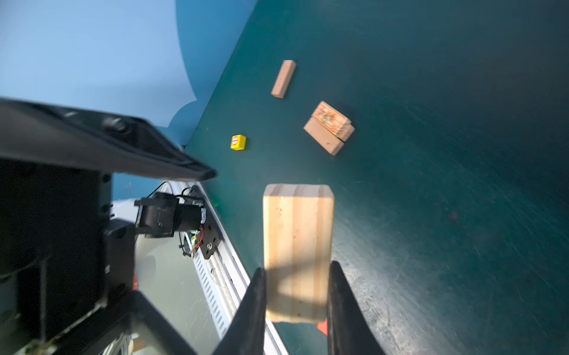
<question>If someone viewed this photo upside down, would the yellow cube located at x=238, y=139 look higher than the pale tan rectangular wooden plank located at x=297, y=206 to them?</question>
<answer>no</answer>
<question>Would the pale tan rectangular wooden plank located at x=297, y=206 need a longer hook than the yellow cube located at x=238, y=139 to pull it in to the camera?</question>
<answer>no</answer>
